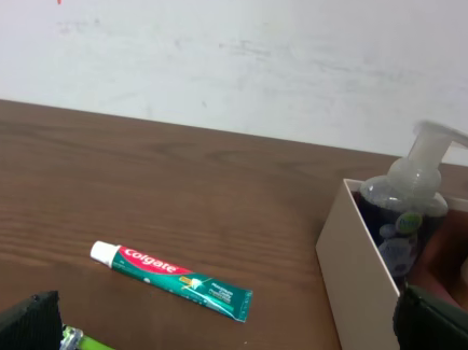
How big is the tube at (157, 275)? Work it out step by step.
Real span ~ 14.5 cm
Endpoints: (91, 252), (248, 307)
Span in pixels = sqrt((248 - 91)**2 + (307 - 252)**2) = 166 px
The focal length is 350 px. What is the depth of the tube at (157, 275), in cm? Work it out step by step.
Distance from the camera = focal length * real span / span in pixels = 350 * 14.5 / 166 = 30.6 cm
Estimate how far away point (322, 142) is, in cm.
64.1
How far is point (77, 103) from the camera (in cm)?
57.7
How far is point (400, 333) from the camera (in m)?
0.09
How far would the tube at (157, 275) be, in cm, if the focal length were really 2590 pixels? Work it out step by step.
Distance from the camera = focal length * real span / span in pixels = 2590 * 14.5 / 166 = 226.2 cm
